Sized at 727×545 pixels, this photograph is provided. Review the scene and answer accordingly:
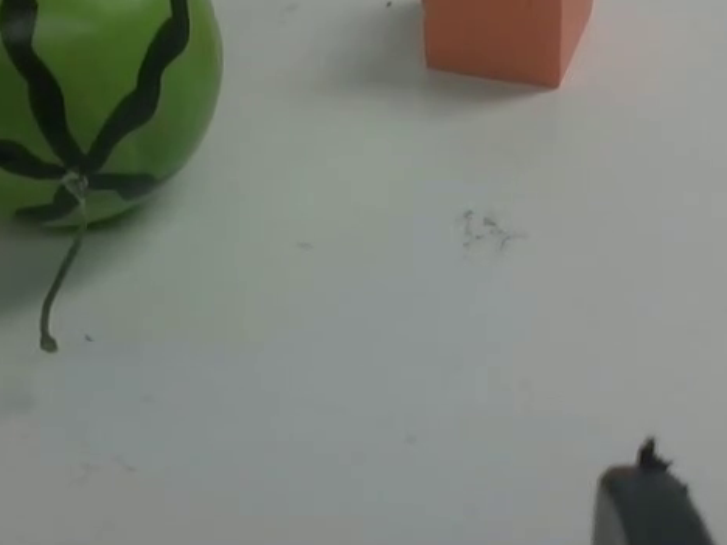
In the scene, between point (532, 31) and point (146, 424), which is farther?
point (532, 31)

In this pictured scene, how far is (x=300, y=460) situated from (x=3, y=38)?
0.328ft

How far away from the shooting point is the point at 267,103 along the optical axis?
341 mm

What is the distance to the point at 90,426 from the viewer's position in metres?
0.278

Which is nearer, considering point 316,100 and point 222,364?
point 222,364

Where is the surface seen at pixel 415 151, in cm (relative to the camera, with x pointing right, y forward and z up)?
(1.2, 32.2, 2.8)

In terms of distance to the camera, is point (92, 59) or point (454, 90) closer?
point (92, 59)

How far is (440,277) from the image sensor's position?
0.965 ft

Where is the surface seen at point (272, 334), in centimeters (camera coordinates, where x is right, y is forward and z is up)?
(-1.9, 28.9, -1.3)

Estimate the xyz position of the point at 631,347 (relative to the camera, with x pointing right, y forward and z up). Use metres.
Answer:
(0.051, 0.275, -0.014)

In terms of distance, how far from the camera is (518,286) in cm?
28.9

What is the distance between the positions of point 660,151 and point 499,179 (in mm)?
35

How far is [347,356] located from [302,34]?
10.9 cm

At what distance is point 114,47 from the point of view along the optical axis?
0.276m

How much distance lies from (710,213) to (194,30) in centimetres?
11.3

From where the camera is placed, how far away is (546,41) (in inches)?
12.66

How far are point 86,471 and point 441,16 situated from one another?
0.441ft

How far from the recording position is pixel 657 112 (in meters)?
0.321

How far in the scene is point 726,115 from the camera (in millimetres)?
317

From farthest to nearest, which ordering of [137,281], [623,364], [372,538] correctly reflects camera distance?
[137,281] > [623,364] > [372,538]

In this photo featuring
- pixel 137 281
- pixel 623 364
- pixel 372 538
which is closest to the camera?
pixel 372 538

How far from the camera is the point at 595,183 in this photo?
1.007 ft

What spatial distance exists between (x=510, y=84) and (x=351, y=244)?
61mm
